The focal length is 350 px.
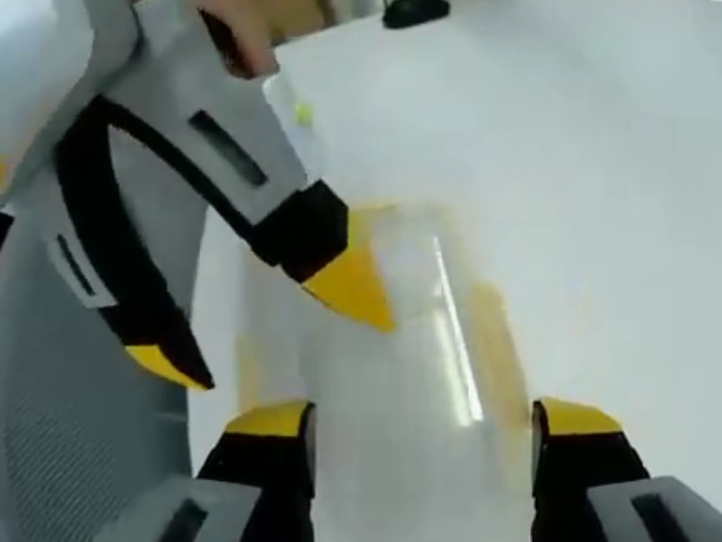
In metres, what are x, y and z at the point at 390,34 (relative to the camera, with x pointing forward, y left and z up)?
(0.414, -0.029, 0.327)

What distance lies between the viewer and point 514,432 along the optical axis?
174 mm

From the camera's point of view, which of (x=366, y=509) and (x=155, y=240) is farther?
(x=155, y=240)

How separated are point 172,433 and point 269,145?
0.922 feet

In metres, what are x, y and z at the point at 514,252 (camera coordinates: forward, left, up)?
(0.222, -0.102, 0.011)

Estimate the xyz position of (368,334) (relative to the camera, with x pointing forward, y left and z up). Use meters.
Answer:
(0.231, -0.004, -0.042)

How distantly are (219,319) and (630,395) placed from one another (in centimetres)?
29.8

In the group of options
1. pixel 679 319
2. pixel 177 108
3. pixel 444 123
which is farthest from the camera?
pixel 444 123

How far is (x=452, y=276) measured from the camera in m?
0.230

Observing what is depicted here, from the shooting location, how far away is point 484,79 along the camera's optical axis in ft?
1.026

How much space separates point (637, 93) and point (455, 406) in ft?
1.144

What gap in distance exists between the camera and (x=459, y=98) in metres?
0.309

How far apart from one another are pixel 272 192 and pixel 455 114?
0.857ft

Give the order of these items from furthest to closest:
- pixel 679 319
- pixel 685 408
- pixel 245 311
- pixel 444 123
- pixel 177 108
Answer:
pixel 444 123 > pixel 245 311 > pixel 679 319 > pixel 685 408 > pixel 177 108

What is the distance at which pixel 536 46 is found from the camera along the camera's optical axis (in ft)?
1.055

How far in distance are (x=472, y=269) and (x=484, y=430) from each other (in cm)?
10.5

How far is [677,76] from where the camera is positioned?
241 millimetres

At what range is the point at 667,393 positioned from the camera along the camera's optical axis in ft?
0.480

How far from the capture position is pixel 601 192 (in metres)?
0.218

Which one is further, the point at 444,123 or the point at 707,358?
the point at 444,123

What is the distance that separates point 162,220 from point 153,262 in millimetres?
238

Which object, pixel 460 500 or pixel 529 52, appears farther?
pixel 529 52

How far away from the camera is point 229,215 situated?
0.100m
